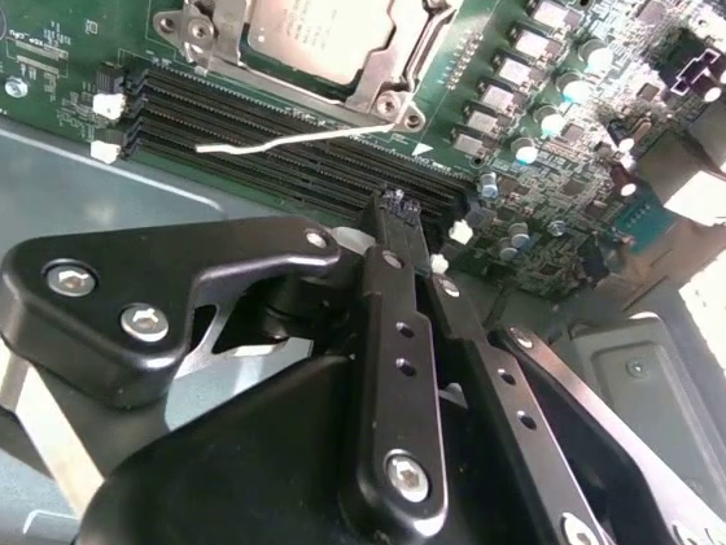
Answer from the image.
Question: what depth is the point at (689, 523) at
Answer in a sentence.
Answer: It's roughly 0.083 m from the lens.

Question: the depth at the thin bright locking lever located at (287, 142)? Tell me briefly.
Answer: About 0.199 m from the camera.

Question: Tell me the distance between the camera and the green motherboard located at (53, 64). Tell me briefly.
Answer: Estimated at 0.184 m.

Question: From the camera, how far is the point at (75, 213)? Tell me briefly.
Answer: 0.187 m, roughly.

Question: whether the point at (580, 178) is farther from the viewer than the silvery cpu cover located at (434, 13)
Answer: Yep

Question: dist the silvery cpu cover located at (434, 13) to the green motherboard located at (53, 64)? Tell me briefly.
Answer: ~0.140 m

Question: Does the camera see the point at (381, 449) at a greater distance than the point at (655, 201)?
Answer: Nope

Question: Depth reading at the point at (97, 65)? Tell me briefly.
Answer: About 0.184 m.

